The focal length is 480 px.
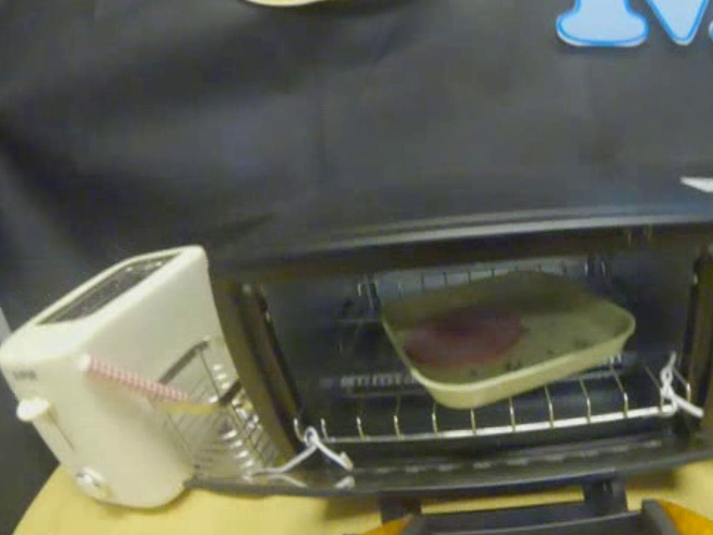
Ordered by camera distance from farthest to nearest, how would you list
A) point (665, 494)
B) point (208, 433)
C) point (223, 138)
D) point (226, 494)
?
1. point (223, 138)
2. point (208, 433)
3. point (226, 494)
4. point (665, 494)

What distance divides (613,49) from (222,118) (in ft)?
1.698

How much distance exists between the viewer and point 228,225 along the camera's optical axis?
2.152 ft

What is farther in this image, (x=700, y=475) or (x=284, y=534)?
(x=284, y=534)

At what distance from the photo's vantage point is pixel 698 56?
0.447 metres

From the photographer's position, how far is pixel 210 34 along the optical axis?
0.561m

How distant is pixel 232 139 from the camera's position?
2.007ft

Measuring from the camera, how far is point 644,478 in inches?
9.54

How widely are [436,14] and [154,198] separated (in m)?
0.472

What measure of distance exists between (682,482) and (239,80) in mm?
682

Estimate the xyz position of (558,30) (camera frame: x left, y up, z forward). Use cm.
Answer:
(-22.3, 34.9, 49.1)

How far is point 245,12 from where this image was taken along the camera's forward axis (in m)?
0.545

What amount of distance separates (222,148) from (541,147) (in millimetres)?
421

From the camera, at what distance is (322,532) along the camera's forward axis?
279mm

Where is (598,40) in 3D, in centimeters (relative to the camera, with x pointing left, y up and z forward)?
(-27.5, 33.9, 48.1)

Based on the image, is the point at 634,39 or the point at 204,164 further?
the point at 204,164

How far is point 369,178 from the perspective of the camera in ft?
1.976

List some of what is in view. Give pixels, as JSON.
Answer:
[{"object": "wire rack", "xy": [217, 436]}, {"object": "white toaster", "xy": [107, 370]}, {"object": "black electric oven", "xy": [520, 340]}]
